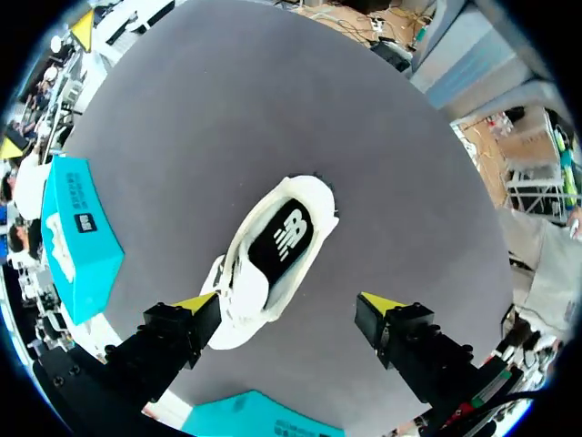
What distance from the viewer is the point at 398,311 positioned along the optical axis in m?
0.067

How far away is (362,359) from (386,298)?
13.5 cm

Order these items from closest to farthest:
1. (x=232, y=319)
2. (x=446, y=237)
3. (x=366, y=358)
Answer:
(x=232, y=319) → (x=446, y=237) → (x=366, y=358)

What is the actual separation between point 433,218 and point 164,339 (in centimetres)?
34.4

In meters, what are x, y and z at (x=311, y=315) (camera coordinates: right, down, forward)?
(0.034, 0.144, 0.273)

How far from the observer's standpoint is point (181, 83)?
26.3cm

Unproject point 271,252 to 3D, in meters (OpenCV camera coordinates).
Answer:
(-0.022, 0.036, 0.231)

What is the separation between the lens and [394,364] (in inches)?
2.09

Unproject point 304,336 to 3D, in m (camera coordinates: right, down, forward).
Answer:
(0.024, 0.187, 0.277)

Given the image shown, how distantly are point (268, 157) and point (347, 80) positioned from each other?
0.189m

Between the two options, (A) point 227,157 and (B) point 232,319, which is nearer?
(B) point 232,319

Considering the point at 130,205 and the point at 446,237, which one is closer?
the point at 446,237

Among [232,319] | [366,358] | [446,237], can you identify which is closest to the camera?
[232,319]

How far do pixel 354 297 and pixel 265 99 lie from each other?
33.5 centimetres

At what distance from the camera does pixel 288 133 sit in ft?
0.842

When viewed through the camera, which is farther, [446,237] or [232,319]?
[446,237]

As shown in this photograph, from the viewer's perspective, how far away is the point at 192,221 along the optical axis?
0.278m

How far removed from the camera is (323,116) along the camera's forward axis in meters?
0.251

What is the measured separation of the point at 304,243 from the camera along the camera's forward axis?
21.5 centimetres

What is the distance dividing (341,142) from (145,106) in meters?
0.414

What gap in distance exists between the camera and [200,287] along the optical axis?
0.937 feet

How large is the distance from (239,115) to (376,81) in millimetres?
239

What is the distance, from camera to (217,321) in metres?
0.099
